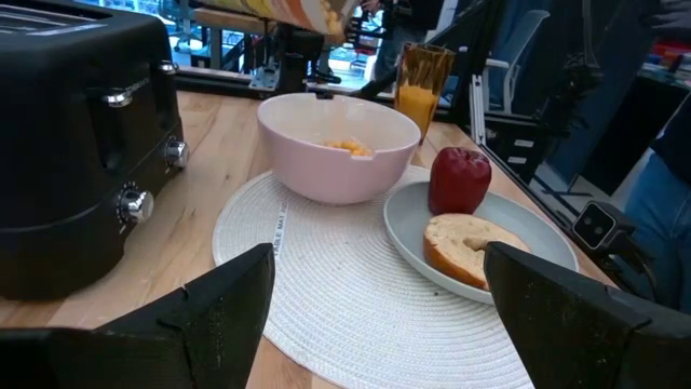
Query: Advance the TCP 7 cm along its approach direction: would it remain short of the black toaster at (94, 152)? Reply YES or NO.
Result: YES
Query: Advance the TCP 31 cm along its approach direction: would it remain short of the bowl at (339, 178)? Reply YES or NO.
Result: NO
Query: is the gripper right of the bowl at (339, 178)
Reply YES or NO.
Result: YES
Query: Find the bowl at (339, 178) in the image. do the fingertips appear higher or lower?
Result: lower
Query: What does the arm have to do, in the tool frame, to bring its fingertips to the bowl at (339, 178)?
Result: left by 2.0 cm; down by 4.4 cm; forward by 23.2 cm
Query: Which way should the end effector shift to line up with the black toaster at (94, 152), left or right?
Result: left
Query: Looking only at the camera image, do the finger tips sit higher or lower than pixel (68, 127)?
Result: lower
